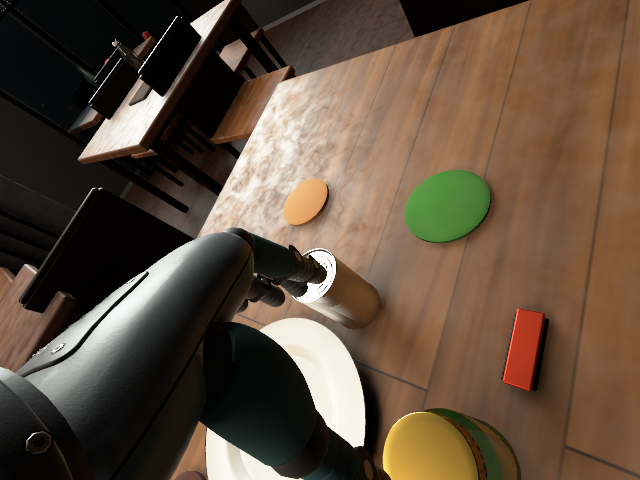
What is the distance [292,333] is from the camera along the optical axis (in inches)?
19.03

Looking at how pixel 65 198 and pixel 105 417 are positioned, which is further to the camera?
pixel 65 198

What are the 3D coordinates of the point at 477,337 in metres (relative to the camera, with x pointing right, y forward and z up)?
(0.168, 0.359, -0.104)

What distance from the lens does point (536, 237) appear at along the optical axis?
37.2 centimetres

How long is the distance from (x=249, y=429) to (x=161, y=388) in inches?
1.28

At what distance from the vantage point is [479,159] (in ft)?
1.505

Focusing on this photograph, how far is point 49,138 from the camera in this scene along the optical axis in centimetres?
323.6

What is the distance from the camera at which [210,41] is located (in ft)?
5.524

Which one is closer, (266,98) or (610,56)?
(610,56)

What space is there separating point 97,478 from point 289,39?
3526 millimetres

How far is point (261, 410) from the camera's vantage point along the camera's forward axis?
0.307 ft

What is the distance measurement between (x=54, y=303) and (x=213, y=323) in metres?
1.115

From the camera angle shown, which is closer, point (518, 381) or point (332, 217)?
point (518, 381)

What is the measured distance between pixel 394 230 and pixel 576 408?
275 mm

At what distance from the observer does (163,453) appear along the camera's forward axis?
0.070 meters

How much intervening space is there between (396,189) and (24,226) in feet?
8.151

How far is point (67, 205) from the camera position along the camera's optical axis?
3388mm

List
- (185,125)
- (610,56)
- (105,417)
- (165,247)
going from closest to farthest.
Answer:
1. (105,417)
2. (610,56)
3. (165,247)
4. (185,125)

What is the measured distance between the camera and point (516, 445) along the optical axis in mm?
301

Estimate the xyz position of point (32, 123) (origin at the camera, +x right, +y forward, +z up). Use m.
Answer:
(-2.670, 3.135, 1.082)

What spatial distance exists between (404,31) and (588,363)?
7.392 feet

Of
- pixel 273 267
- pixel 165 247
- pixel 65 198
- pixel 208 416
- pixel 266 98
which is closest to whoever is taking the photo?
pixel 208 416

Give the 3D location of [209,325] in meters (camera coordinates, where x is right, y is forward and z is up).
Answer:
(-0.031, 0.094, -0.024)
